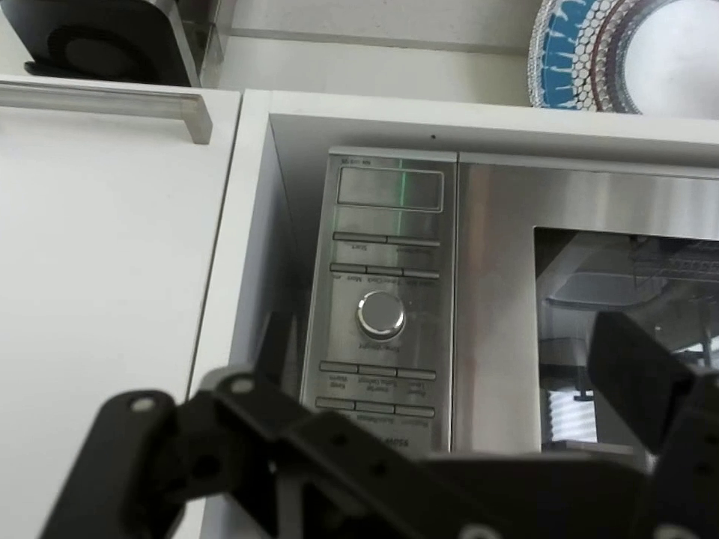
Input: For my lab report, what is the width of the round knob? Reply in plain English.
Output: The estimated width of the round knob is 2.7 centimetres.
Input: What's the depth of the round knob in this frame? Reply in plain English.
Output: The round knob sits 31.6 centimetres from the camera.
Input: How long would a straight line from the stainless steel microwave at (481, 248) to the round knob at (381, 317) be? Reply in plain English.
Output: Measured in 3D, the distance from the stainless steel microwave at (481, 248) to the round knob at (381, 317) is 8.0 centimetres.
Input: Range to the stainless steel microwave? Reply in plain English.
Output: The camera is separated from the stainless steel microwave by 34.2 centimetres.
